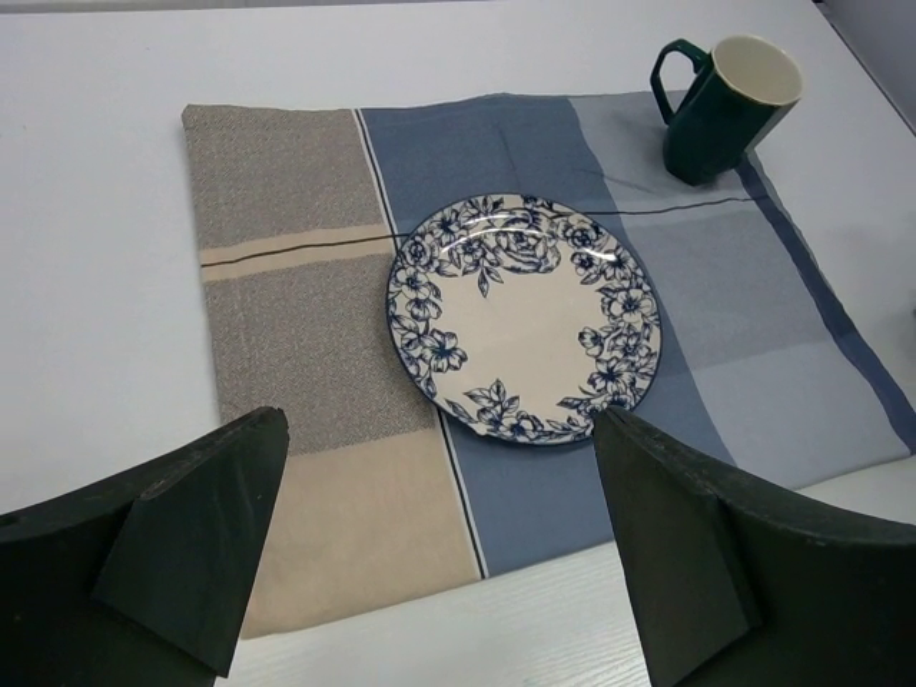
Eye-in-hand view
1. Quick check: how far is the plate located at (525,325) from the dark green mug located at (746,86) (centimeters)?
27 cm
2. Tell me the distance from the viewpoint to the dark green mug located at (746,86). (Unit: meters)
0.46 m
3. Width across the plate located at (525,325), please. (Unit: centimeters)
21 cm
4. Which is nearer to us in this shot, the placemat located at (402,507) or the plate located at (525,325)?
the placemat
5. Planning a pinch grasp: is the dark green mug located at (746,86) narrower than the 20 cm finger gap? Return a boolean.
true
